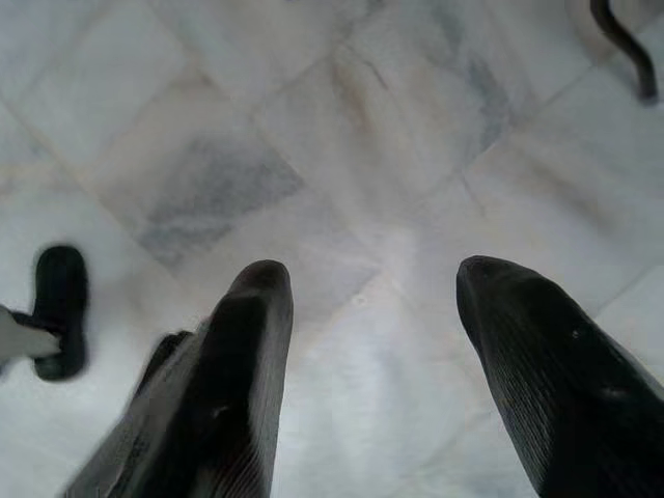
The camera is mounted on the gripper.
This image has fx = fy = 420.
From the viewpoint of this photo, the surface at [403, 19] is 68.3 cm away.
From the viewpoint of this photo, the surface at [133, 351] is 61.7 cm away.
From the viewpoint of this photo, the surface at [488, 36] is 69.6 cm away.
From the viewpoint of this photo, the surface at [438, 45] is 68.4 cm away.
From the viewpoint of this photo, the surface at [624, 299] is 71.1 cm away.
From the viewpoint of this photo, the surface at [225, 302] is 7.4 cm away.
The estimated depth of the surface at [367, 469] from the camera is 63.0 cm.
